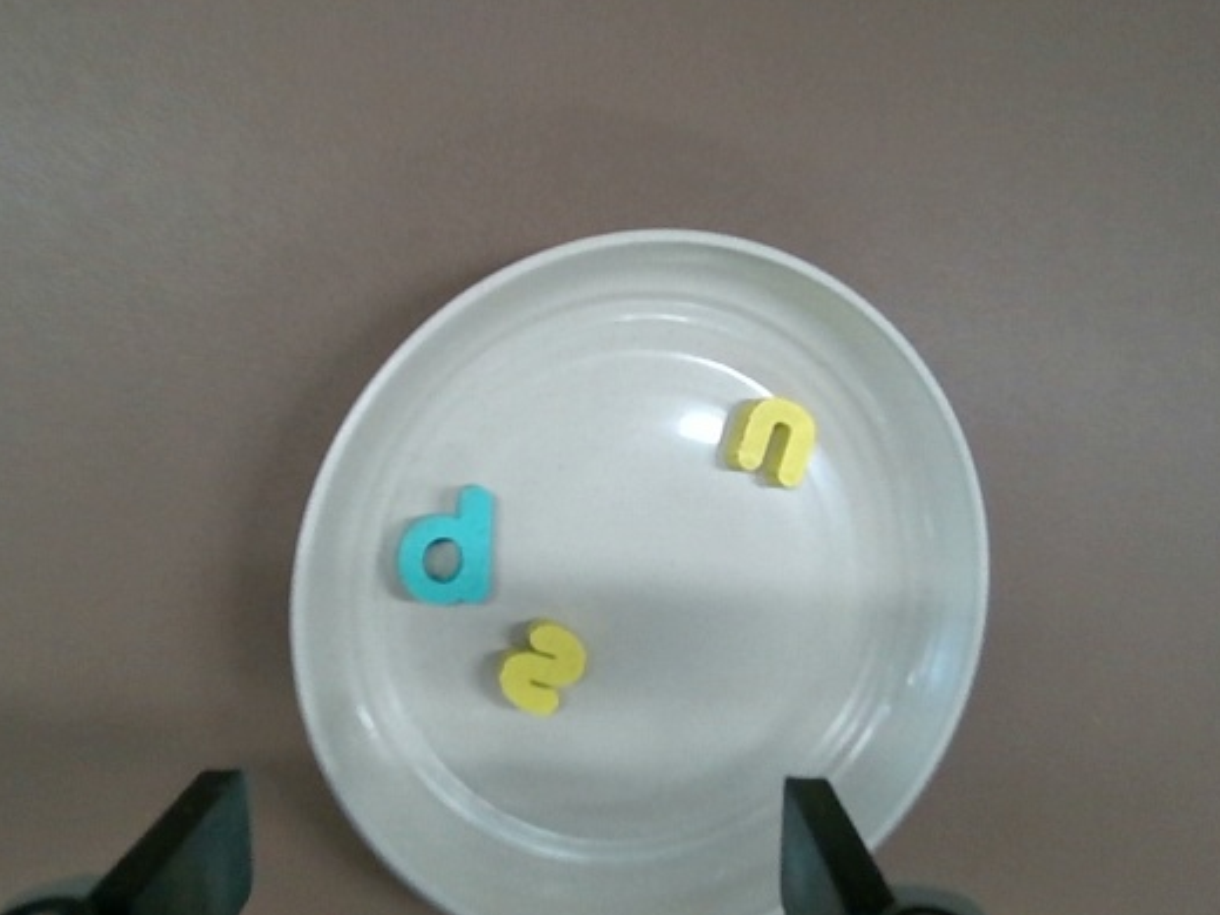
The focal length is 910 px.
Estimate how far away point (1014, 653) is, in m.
0.304
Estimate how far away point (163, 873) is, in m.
0.119
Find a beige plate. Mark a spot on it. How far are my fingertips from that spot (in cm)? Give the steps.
Where the fingertips would meet: at (523, 796), depth: about 16.4 cm
Beige plate: at (880, 674), depth: about 27.9 cm
Forward = object depth - fingertip depth = 27.9 - 16.4 = 11.5 cm
Right of the fingertips: about 10.2 cm
Down from the fingertips: about 0.4 cm
Distance = sqrt(forward^2 + right^2 + down^2) = sqrt(11.5^2 + 10.2^2 + 0.4^2) = 15.4 cm
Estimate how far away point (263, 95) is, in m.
0.234
